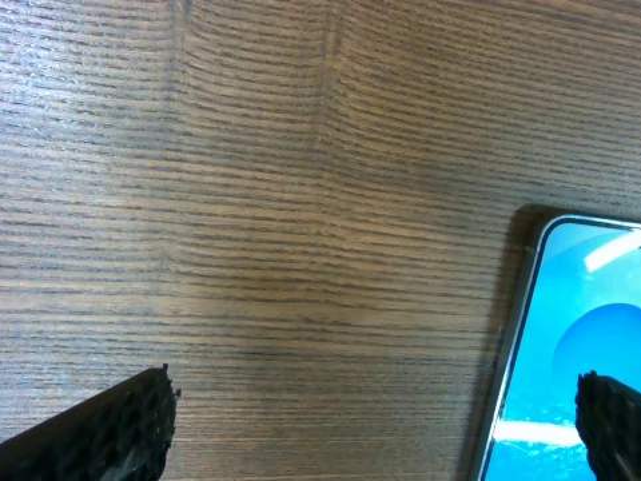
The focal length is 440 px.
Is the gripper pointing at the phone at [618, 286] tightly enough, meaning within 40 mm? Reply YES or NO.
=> NO.
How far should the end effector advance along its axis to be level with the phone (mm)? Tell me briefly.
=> 47 mm along the approach axis.
